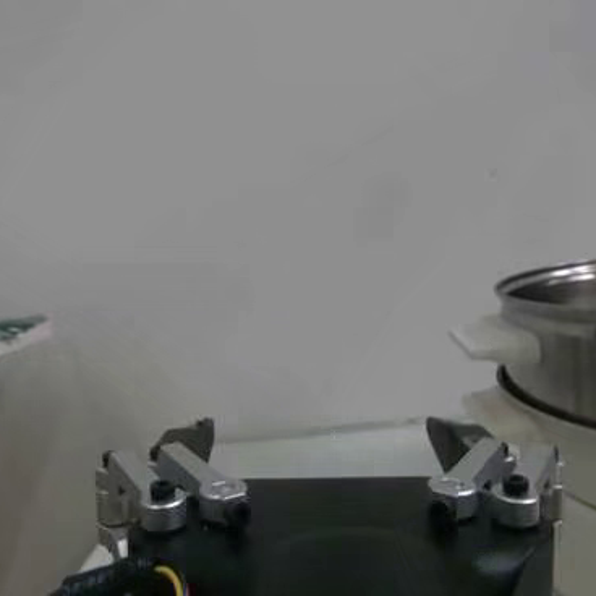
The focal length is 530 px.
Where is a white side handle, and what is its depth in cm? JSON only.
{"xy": [493, 340], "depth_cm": 36.5}
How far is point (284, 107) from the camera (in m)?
0.696
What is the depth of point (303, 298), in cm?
72.9
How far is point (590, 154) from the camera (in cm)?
66.8
